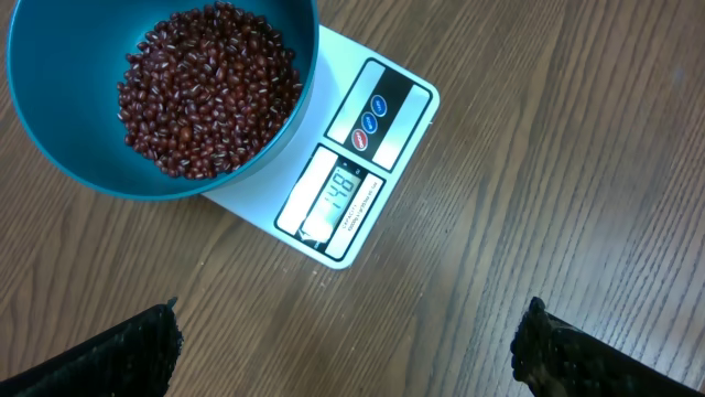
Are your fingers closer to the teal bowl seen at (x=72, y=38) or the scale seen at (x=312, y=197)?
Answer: the scale
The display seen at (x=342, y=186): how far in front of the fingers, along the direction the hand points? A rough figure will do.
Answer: approx. 16cm
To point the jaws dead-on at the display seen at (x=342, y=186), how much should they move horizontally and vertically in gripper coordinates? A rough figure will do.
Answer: 1cm to the left; 3cm down
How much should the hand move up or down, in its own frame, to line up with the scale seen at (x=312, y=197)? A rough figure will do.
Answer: 4cm down
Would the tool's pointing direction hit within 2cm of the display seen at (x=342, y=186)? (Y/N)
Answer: N
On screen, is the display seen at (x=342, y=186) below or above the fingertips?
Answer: above
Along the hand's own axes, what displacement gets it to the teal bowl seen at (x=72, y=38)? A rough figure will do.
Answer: 17cm to the left; 7cm up; 16cm forward
